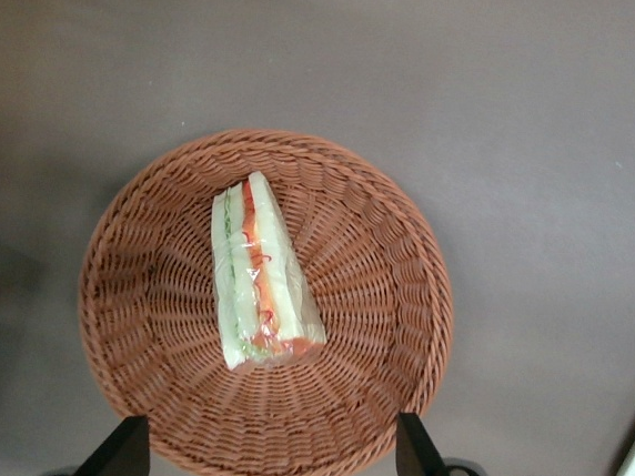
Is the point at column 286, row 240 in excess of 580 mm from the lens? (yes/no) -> no
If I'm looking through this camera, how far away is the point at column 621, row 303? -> 36.9 cm.
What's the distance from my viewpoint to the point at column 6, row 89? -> 37.8 cm, roughly.
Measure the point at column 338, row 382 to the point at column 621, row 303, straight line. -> ~26.1 cm
